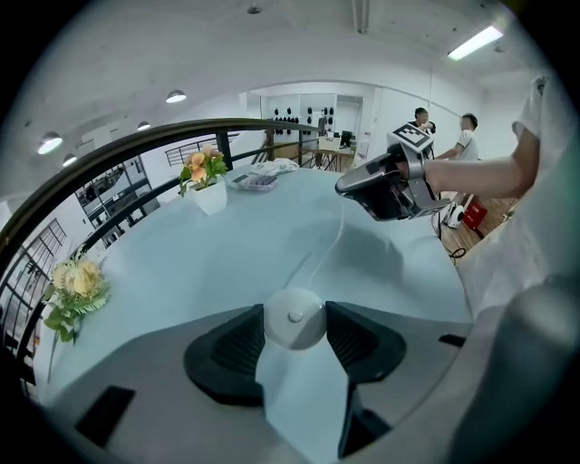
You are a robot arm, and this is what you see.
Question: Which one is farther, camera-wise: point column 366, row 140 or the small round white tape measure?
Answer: Farther: point column 366, row 140

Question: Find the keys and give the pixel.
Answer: I can't see the keys here.

